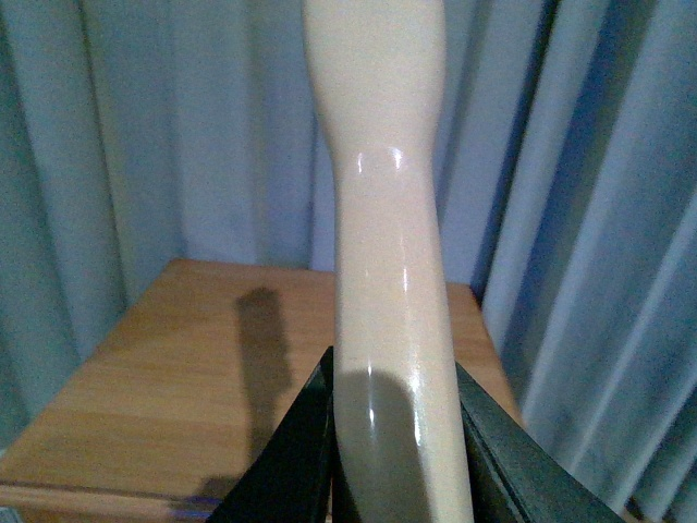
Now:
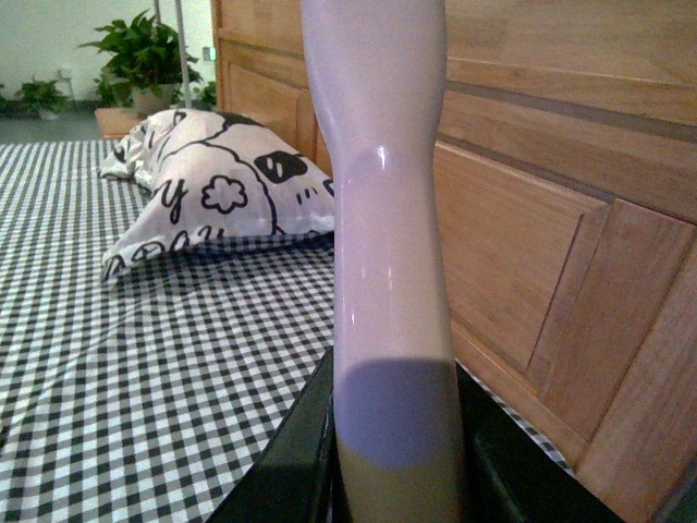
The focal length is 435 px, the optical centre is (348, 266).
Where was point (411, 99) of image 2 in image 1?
[422, 95]
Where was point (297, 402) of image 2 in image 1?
on the gripper
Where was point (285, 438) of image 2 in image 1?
on the gripper
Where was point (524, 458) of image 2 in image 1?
on the gripper
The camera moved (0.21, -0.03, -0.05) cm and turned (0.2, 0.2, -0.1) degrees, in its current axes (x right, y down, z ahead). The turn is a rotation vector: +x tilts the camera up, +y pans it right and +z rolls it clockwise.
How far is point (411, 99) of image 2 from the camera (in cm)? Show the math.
Same point in image 1: (422, 95)
Lens distortion: small
Without the rotation = (422, 95) rotated by (-0.2, -0.2, 0.1) degrees = (421, 97)
Disparity in x = 421 − 411 = 10 px
Pixels from centre = 421 − 348 = 73 px
Depth = (focal length × move right − pixels from centre × move ahead) ÷ disparity = (435 × 0.21 − 73 × (-0.05)) ÷ 10 = (91.35 − (-3.65)) ÷ 10 = 95 ÷ 10 = 9.5 cm
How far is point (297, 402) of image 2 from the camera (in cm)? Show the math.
Same point in image 1: it moves with the camera, so can't triangulate
Estimated depth ≈ 7.9 cm
